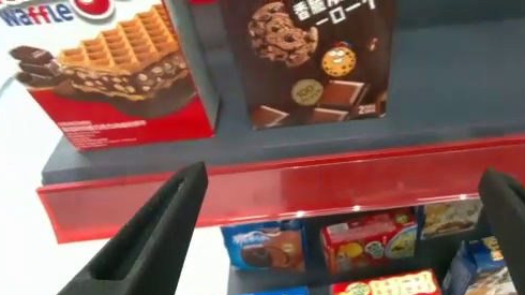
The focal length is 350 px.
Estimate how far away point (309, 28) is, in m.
0.187
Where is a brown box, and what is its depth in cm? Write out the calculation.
Position in the image: (311, 44)
Opposite edges: (238, 64), (389, 64)
Apparent size = 389 - 238 = 151 px
Real size ≈ 8.9 cm
Depth = focal length × real size / apparent size = 350 × 8.9 / 151 = 20.6 cm
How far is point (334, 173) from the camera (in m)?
0.228
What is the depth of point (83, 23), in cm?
17.2
